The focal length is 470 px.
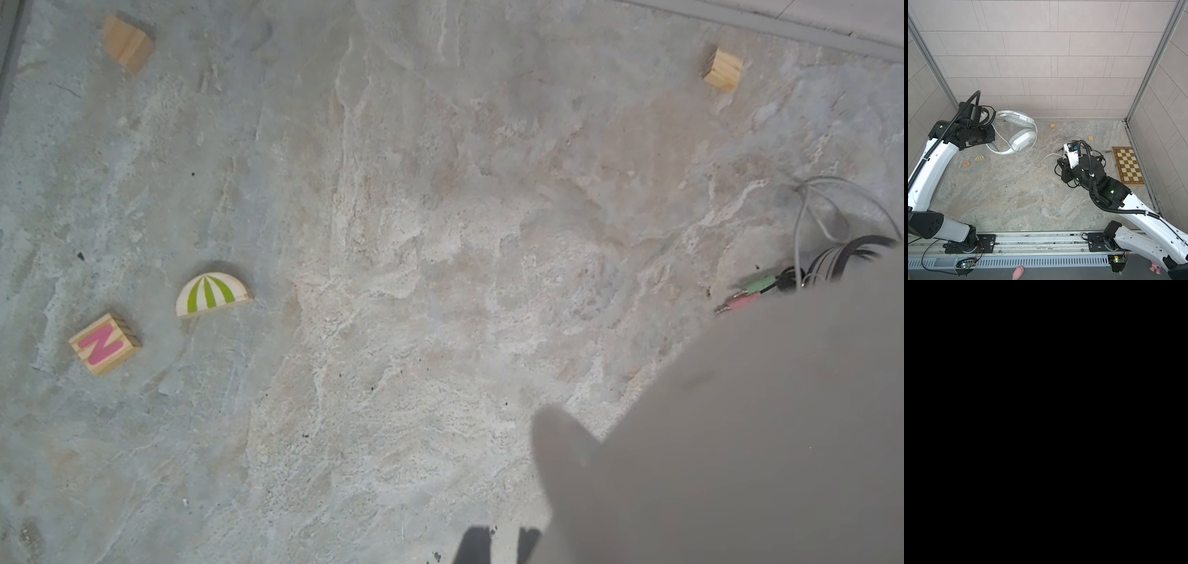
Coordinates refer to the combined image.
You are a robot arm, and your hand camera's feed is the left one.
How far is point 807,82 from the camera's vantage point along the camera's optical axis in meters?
0.47

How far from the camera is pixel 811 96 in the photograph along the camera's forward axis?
468 millimetres

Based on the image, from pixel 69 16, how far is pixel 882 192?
2.529 feet

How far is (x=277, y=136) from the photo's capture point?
0.41 m

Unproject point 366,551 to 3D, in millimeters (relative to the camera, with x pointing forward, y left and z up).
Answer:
(371, 62, -191)

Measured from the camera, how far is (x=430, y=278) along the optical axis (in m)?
0.41

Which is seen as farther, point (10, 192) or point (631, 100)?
point (631, 100)

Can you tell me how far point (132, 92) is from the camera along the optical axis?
406 millimetres

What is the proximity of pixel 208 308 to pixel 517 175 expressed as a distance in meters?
0.27

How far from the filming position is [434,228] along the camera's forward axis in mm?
411

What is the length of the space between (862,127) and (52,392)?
0.77 meters

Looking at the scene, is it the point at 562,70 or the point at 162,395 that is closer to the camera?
the point at 162,395

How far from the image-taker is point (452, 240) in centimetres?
41.1

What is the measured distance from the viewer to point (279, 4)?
0.43m

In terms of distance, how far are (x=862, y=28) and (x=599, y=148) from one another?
1.222 ft

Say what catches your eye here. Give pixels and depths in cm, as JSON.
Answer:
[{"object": "wooden block", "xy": [104, 345], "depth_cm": 36.4}]

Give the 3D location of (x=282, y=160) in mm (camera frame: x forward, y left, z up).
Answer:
(408, 138, 93)

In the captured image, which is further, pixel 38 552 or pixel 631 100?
pixel 631 100
